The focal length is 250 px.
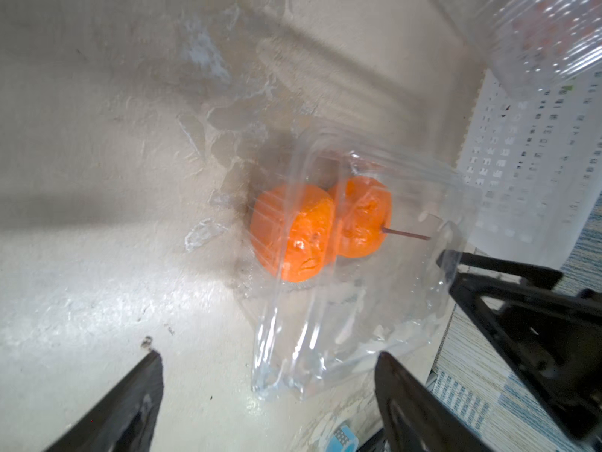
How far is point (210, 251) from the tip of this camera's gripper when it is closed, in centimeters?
7.7

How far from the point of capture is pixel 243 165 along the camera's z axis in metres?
0.146

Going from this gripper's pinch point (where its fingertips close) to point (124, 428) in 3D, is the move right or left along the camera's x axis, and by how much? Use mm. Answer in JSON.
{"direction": "left", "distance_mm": 35}

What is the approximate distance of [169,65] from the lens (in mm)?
106

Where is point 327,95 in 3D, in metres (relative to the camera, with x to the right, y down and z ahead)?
(0.017, -0.083, 0.172)

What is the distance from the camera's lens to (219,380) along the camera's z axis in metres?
0.188

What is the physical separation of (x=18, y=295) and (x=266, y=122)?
14.2cm

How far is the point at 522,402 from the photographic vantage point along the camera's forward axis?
528 millimetres

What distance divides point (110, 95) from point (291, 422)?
31.2 cm

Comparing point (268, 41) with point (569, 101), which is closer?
point (268, 41)

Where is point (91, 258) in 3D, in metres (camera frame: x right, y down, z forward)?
(-0.100, 0.014, 0.109)

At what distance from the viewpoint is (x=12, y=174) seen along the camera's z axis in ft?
0.272

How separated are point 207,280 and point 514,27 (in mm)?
375

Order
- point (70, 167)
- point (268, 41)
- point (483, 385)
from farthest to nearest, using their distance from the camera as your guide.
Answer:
point (483, 385) > point (268, 41) > point (70, 167)

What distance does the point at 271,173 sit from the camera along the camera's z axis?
16.1cm

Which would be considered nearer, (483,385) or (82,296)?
(82,296)

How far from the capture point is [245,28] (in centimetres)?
12.4

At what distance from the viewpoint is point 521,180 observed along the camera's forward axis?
0.898 feet

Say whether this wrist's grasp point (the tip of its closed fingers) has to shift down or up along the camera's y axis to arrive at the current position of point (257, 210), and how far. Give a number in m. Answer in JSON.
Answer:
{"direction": "up", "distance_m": 0.057}

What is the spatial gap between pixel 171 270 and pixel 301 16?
154mm

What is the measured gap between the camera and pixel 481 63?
298 mm

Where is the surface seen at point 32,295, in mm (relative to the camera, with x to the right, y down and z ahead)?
(-118, 29, 98)

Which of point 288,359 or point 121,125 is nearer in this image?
point 121,125

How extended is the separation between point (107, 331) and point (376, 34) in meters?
0.245

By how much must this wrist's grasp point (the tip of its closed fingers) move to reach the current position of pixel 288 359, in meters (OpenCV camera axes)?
(-0.001, 0.067, 0.142)

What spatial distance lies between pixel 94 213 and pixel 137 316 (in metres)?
0.060

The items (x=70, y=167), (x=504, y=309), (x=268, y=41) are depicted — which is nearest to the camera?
(x=70, y=167)
